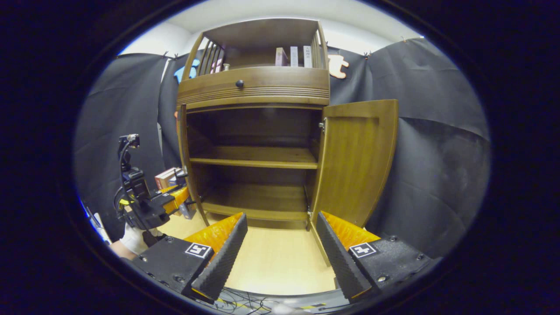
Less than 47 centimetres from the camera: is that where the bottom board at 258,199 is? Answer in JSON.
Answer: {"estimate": false}
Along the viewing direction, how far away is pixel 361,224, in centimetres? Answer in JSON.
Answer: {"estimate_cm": 21.6}
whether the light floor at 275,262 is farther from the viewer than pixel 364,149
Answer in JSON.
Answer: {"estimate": true}
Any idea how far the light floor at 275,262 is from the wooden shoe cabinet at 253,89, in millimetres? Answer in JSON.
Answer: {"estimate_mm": 725}
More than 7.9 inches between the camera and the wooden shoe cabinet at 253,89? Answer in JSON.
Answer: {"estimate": true}
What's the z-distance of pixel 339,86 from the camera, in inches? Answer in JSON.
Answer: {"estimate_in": 34.0}
